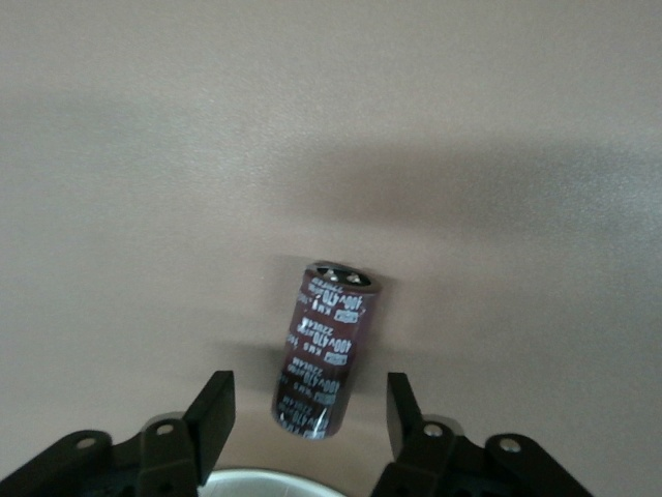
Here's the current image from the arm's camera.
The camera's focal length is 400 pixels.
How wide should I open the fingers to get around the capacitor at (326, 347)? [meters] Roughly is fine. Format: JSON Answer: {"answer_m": 0.03}
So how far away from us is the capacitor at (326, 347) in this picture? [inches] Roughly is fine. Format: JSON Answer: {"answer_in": 6}
